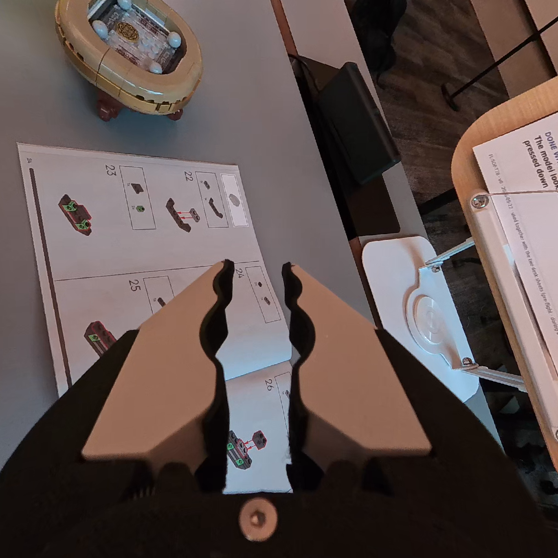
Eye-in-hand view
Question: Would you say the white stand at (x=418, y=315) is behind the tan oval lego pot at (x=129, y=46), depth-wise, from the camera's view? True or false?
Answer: True.

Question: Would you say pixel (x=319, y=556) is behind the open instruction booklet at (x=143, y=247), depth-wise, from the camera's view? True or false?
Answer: False.

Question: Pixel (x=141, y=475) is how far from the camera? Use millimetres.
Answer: Roughly 59 mm.

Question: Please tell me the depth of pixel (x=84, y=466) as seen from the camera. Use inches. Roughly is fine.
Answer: Roughly 2 in.

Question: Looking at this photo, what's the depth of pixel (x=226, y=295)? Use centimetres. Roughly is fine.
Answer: Roughly 13 cm.

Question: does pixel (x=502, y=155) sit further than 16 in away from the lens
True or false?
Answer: False.

